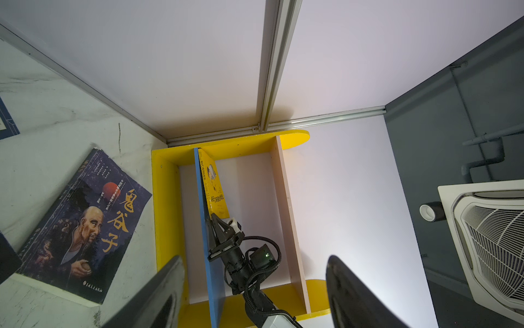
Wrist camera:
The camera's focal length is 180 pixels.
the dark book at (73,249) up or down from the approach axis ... Down.
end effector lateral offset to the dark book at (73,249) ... Left by 0.271 meters.
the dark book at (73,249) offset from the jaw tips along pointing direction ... 0.132 meters.
